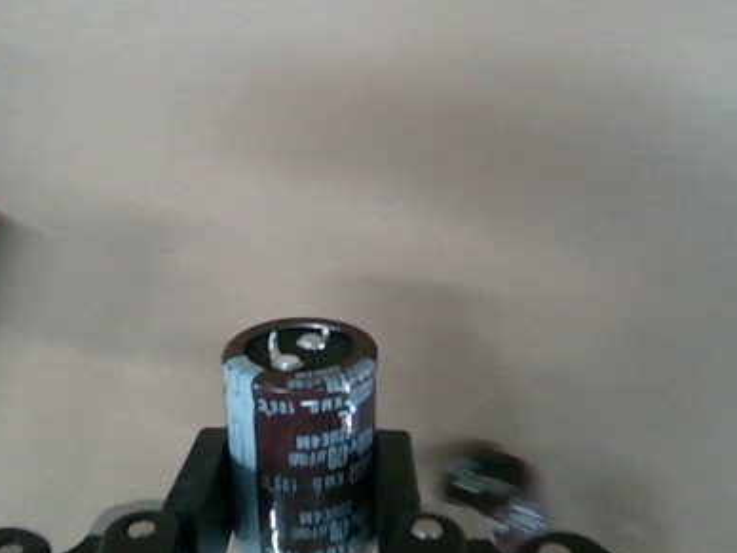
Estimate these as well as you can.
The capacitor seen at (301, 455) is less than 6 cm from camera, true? No
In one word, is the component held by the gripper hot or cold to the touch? Indeterminable.
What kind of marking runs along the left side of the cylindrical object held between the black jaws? A light blue vertical stripe.
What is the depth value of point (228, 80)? 20.2 cm
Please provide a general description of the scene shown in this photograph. A dark brown cylindrical capacitor with pale printed lettering is held upright between two black gripper jaws, with its two metal terminals facing upward. Another dark object with pale markings lies out of focus behind the gripper to the right. The background is a plain, softly shadowed beige surface.
